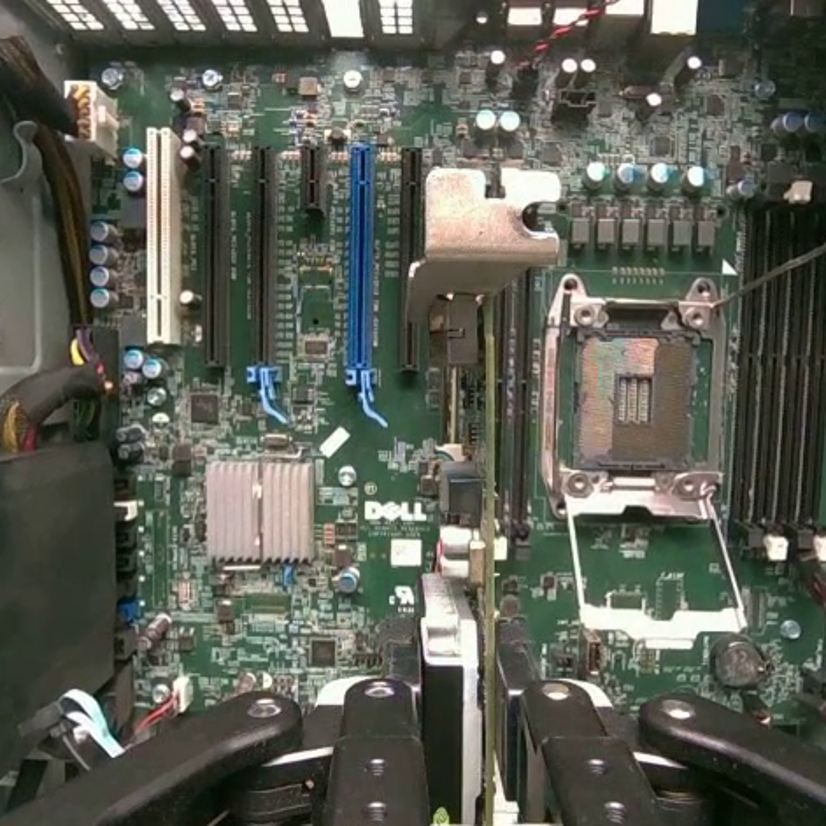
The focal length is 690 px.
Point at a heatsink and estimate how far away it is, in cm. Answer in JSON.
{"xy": [258, 500], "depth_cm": 29.3}
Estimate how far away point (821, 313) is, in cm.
28.7
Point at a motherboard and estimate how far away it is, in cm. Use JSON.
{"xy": [313, 434], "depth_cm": 29.5}
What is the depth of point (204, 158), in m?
0.282
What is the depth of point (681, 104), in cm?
28.4
